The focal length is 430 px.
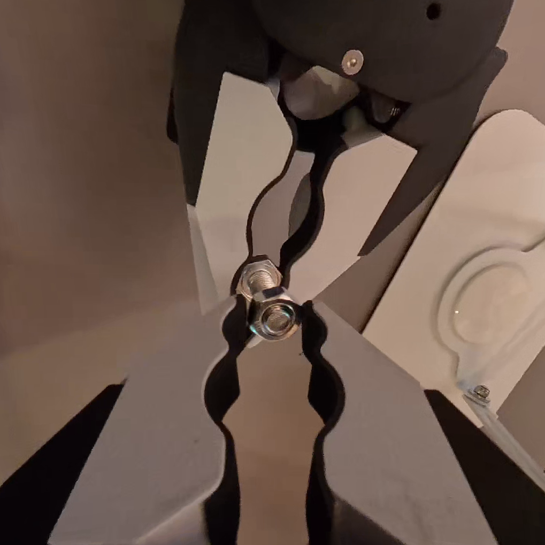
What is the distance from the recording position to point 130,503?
64mm

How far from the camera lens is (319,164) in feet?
0.508

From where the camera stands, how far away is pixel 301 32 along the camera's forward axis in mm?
126

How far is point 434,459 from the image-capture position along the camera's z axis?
0.240 ft

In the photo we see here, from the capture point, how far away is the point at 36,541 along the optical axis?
58 mm

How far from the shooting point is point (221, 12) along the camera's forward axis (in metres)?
0.126

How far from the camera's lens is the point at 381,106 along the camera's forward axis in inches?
5.53

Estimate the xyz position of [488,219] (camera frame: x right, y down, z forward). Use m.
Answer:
(0.150, -0.032, 0.309)

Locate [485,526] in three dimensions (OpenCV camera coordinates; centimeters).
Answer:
(3.3, 4.0, 6.0)

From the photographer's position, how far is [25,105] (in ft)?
0.742

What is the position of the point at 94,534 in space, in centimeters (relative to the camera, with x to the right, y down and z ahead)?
(-2.7, 4.0, 5.9)

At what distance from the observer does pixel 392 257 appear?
30.3 cm
